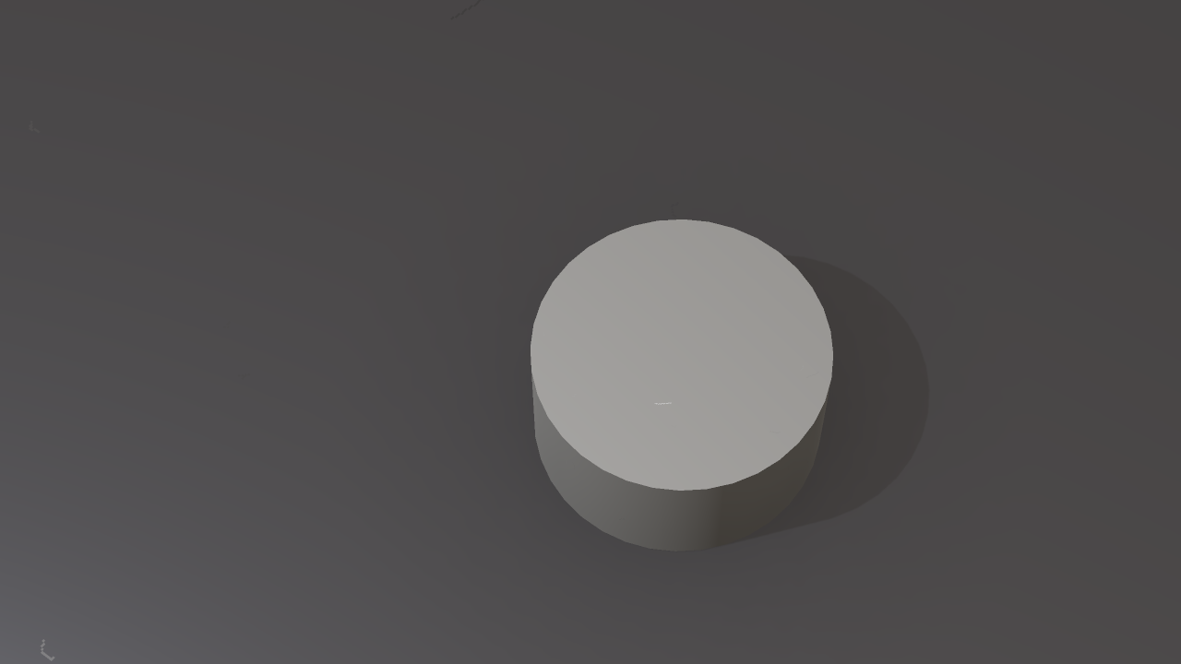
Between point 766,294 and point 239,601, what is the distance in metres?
0.108

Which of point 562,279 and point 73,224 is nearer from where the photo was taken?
point 562,279

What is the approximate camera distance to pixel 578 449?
0.426 m

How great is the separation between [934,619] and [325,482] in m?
0.112

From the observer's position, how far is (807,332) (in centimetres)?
43.6

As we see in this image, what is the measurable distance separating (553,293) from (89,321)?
3.62 inches

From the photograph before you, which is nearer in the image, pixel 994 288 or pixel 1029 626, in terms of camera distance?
pixel 1029 626

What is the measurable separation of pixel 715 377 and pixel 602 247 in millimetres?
32

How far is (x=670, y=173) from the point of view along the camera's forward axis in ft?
1.582

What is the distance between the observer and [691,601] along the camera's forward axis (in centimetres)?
44.3

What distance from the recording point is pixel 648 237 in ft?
1.458

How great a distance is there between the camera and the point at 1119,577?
444 mm

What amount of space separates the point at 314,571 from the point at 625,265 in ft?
0.254

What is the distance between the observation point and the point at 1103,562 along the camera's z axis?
1.462 ft

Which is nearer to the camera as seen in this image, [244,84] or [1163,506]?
[1163,506]

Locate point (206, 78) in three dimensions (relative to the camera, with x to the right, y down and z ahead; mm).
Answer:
(-75, -50, 493)

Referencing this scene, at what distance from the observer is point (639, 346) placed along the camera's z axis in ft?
1.426

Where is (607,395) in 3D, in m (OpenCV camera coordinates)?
(0.003, 0.011, 0.430)

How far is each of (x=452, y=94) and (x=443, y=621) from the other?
10.9cm

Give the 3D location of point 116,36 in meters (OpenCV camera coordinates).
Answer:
(-0.094, -0.059, 0.497)

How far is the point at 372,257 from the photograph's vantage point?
0.474m
